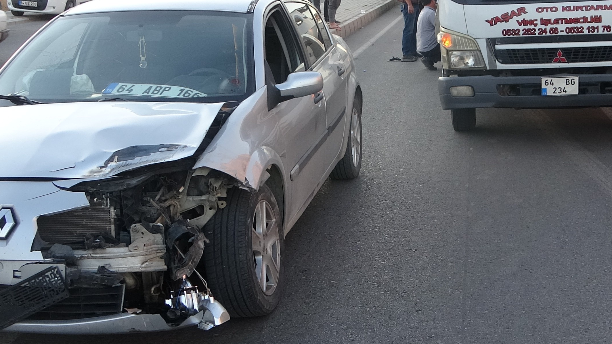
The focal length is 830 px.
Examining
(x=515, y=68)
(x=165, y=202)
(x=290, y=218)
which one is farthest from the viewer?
(x=515, y=68)

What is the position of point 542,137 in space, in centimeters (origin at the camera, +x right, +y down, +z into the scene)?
(220, -32, 759)

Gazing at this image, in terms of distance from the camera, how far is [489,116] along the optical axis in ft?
28.6

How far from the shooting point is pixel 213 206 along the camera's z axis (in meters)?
3.69

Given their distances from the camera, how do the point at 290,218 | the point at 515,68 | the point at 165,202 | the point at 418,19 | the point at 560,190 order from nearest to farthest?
the point at 165,202
the point at 290,218
the point at 560,190
the point at 515,68
the point at 418,19

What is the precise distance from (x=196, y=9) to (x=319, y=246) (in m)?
1.54

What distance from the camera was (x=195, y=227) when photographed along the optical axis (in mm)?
3554

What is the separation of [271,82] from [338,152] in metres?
1.35

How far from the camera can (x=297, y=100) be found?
15.3 feet

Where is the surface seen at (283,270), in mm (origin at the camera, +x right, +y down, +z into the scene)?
(-108, 483, 4165)

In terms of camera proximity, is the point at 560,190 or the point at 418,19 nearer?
the point at 560,190

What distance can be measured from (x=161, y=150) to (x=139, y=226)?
342 millimetres

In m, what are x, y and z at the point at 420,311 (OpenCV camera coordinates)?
(0.54, 0.66, 3.94)

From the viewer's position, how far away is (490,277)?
430 cm

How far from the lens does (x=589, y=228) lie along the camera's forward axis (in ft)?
16.3

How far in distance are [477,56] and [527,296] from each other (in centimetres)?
341

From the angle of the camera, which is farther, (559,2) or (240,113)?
(559,2)

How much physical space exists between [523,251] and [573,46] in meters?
2.78

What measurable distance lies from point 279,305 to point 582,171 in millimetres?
3229

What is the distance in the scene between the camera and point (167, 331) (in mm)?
3745

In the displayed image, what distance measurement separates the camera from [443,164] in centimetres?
672

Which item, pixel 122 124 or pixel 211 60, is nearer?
pixel 122 124

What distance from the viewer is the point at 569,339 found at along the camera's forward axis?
356 cm
